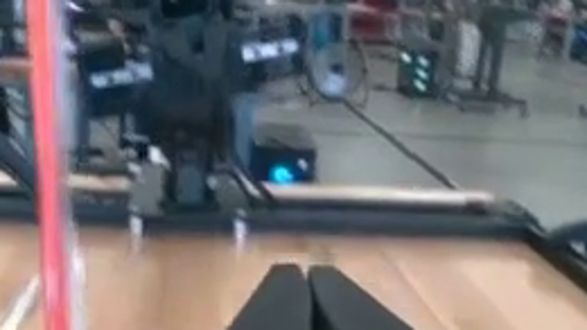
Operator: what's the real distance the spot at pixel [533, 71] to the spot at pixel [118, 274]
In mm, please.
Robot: 4703 mm.
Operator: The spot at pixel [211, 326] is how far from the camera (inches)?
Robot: 22.8 in.
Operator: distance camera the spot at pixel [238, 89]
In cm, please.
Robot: 60.6 cm.
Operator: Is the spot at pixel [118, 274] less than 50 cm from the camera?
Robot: No.
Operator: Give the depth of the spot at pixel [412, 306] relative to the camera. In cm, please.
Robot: 65.7 cm.
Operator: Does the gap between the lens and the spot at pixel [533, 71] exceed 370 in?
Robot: No.
